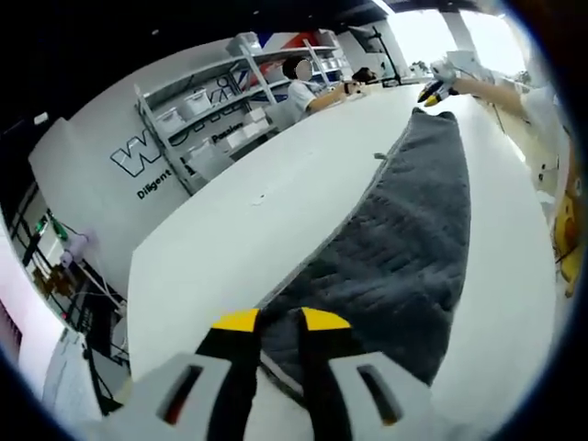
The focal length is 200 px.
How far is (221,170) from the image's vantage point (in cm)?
144.3

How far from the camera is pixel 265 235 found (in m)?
0.348

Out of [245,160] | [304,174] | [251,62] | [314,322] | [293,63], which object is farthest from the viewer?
[251,62]

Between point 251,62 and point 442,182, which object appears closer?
point 442,182

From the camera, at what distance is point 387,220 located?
0.217m

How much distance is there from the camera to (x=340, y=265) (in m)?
0.196

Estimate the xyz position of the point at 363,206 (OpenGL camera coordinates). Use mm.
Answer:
(103, 22, -256)

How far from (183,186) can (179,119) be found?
2.919 ft

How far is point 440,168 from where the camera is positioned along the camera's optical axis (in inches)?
9.36

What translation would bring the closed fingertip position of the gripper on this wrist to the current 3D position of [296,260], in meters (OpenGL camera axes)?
(0.012, -0.003, -0.144)

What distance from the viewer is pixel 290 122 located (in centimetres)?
168.4

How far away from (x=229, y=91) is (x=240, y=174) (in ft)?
8.085

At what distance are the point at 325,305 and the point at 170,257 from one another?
482 mm

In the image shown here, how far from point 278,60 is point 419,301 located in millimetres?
3842

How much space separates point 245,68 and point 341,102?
2.178 m

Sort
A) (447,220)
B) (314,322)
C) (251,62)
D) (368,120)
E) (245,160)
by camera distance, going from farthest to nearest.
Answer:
(251,62), (245,160), (368,120), (447,220), (314,322)

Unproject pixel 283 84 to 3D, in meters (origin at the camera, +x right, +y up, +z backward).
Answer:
(-0.091, 2.181, -2.503)

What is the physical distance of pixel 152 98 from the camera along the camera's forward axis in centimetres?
136.3

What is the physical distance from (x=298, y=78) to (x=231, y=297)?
180.9cm

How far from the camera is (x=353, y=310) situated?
0.148 meters

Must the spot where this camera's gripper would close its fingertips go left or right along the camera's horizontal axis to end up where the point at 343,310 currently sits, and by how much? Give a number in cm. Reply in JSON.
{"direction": "right", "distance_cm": 5.0}

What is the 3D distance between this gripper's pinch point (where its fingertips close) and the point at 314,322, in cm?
3.7

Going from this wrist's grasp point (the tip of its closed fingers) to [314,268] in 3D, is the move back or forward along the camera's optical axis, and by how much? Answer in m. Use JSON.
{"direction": "forward", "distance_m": 0.075}

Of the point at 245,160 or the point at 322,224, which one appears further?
the point at 245,160

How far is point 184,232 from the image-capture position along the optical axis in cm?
56.3

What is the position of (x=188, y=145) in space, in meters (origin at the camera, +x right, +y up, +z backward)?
(-1.309, 0.994, -2.144)

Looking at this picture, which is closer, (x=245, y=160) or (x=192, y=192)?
(x=245, y=160)
